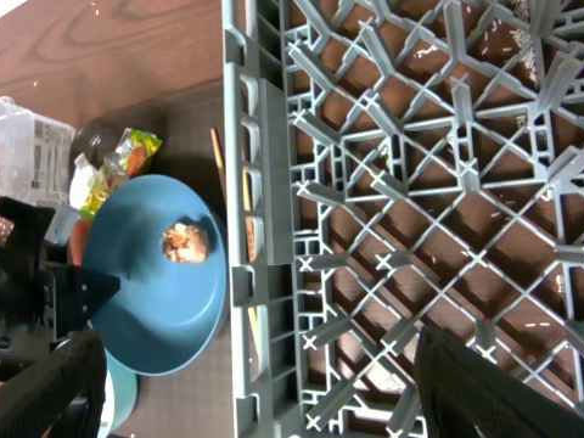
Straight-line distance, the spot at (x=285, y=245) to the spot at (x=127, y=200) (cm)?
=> The actual distance between the spot at (x=285, y=245) and the spot at (x=127, y=200) is close to 20.0cm.
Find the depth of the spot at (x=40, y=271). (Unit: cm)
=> From the viewpoint of this photo, the spot at (x=40, y=271) is 33.5cm away.
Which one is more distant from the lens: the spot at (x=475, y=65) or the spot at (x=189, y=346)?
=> Comparing how far the spot at (x=475, y=65) and the spot at (x=189, y=346) are from the camera, the farther is the spot at (x=189, y=346).
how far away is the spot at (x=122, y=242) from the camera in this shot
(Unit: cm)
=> The distance between the lens and the spot at (x=122, y=242) is 45.3cm.
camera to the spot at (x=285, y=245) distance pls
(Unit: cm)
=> The camera's distance to the spot at (x=285, y=245) comes out to 35.0cm.
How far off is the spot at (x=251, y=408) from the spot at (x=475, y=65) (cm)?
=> The estimated distance from the spot at (x=251, y=408) to the spot at (x=475, y=65) is 30.9cm.
